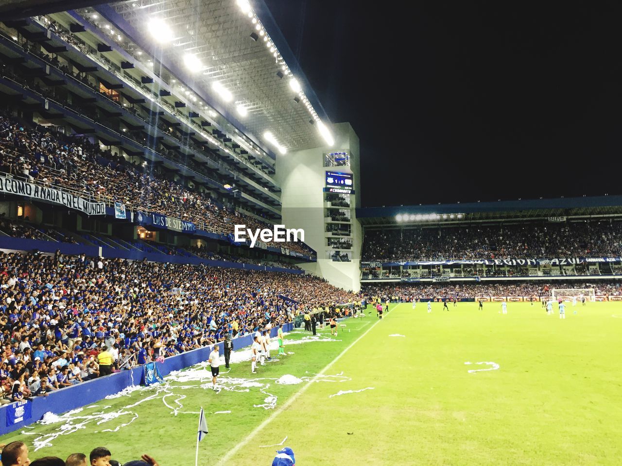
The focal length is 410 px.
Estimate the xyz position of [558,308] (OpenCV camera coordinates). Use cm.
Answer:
(3008, 926, 4984)

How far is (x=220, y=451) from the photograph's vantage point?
9148 millimetres

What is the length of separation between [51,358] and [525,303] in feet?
218

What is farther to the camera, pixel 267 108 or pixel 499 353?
pixel 267 108

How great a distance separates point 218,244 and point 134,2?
26840mm

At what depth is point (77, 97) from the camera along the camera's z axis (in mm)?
34438

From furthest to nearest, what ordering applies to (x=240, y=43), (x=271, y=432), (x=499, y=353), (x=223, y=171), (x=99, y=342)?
(x=223, y=171) → (x=240, y=43) → (x=499, y=353) → (x=99, y=342) → (x=271, y=432)

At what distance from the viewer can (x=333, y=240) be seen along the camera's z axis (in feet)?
254

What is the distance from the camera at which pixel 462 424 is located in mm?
10531

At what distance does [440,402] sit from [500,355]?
9.12 m

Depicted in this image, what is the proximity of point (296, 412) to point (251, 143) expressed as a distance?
2420 inches

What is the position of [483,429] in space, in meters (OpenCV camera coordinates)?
(4.30, 4.89, 10.19)

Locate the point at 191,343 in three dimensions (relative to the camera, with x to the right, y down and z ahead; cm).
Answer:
(-606, 562, 2080)

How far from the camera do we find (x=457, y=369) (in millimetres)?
17203

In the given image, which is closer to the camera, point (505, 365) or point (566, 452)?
point (566, 452)

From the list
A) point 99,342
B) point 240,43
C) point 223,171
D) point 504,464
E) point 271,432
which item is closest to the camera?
point 504,464

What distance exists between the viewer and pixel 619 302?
199 feet

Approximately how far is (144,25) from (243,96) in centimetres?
1802

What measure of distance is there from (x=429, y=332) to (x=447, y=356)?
1011 centimetres

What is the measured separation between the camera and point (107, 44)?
1374 inches

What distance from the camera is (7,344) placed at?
1334 cm

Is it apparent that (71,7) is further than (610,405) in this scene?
No

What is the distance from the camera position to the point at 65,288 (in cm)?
1973
